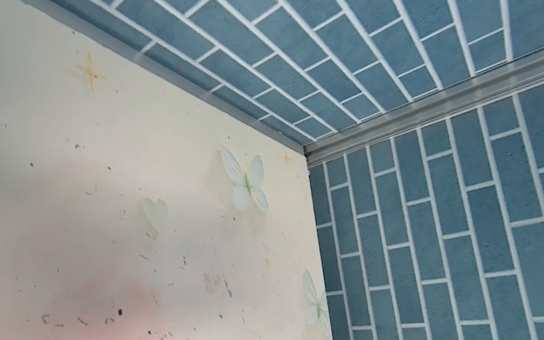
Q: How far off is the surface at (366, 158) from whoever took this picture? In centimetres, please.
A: 74.8 cm
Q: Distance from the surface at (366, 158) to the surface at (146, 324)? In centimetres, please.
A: 54.6 cm
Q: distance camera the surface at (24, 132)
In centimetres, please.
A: 25.5 cm
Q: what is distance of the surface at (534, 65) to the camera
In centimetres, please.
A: 63.6 cm
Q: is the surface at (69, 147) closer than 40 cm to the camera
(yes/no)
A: Yes
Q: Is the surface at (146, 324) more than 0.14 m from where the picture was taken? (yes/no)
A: Yes
